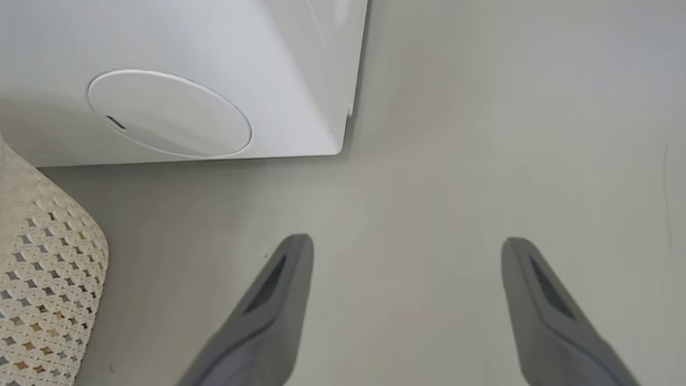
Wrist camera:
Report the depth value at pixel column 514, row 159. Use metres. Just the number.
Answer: 0.348
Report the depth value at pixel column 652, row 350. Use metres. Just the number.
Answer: 0.265
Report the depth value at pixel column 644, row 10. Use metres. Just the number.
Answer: 0.374
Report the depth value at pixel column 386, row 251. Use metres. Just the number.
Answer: 0.345
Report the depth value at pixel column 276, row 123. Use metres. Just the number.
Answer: 0.342
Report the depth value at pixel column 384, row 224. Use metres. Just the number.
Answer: 0.356
